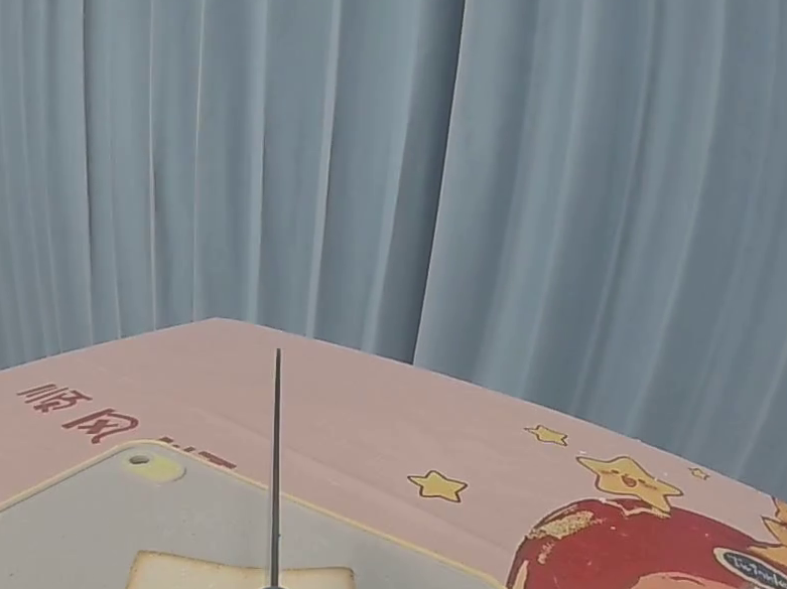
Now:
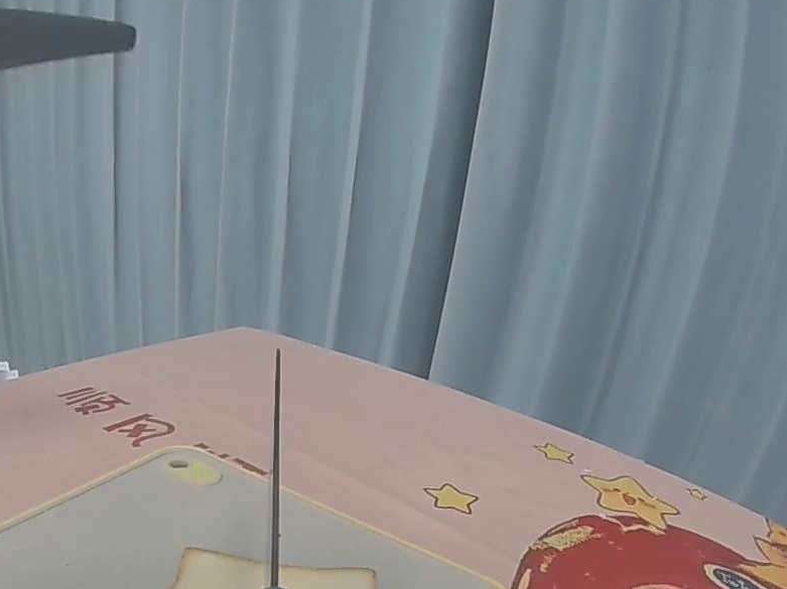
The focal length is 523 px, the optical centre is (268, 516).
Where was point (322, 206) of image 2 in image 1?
[298, 195]
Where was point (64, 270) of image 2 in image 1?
[41, 272]
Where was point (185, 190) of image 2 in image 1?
[159, 185]
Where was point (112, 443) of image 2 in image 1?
[70, 441]
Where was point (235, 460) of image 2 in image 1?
[201, 454]
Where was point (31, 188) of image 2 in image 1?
[5, 191]
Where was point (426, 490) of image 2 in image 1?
[410, 479]
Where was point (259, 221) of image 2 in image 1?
[234, 213]
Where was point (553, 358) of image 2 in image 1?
[540, 341]
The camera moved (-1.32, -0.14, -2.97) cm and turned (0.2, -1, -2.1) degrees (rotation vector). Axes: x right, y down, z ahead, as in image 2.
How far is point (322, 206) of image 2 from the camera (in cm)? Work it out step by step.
Match in image 1: (298, 195)
Lens distortion: too large to triangulate
Depth by eye: about 108.3 cm
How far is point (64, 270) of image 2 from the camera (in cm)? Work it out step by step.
Match in image 1: (41, 272)
Lens distortion: too large to triangulate
Depth by eye: about 189.1 cm
